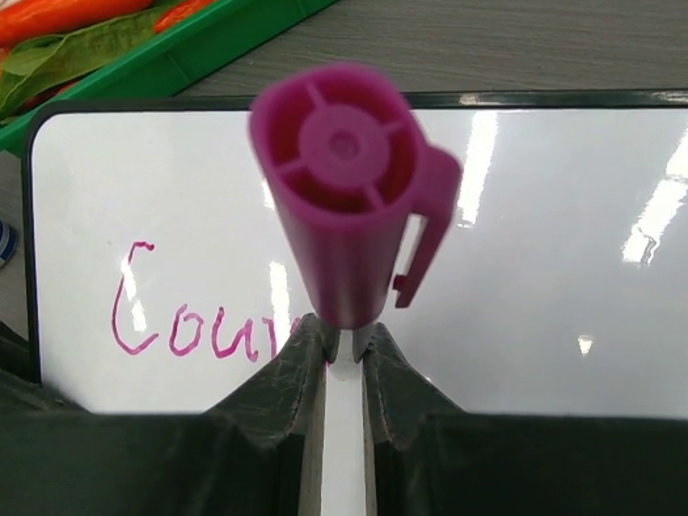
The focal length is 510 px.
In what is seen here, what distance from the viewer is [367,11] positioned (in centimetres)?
46.5

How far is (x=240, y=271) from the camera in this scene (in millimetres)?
205

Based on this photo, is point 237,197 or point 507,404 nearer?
point 507,404

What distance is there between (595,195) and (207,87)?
0.410 meters

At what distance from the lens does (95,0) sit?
17.16 inches

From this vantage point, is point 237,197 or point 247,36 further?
point 247,36

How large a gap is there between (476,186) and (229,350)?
0.383 ft

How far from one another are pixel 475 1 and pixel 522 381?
0.371 m

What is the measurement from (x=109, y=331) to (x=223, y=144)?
10.3 centimetres

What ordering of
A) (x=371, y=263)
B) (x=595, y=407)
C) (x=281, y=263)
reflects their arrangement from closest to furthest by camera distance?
1. (x=371, y=263)
2. (x=595, y=407)
3. (x=281, y=263)

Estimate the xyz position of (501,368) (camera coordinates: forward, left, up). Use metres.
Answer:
(0.173, -0.054, -0.038)

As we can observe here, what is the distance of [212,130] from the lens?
0.665 ft

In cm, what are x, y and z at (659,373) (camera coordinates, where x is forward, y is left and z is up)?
(15.5, -9.8, -3.6)

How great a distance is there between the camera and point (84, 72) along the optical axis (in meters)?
0.465

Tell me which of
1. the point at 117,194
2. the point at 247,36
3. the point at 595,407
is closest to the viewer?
the point at 595,407

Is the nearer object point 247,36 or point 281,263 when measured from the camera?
point 281,263

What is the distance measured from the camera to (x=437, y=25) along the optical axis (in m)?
0.434

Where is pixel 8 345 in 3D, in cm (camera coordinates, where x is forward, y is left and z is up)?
(25.8, 16.9, -4.4)

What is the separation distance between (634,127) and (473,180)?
0.162ft

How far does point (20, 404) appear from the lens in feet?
0.756

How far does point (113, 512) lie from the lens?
0.031m

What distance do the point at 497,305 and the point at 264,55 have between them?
15.35 inches

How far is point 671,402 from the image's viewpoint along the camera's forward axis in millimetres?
154
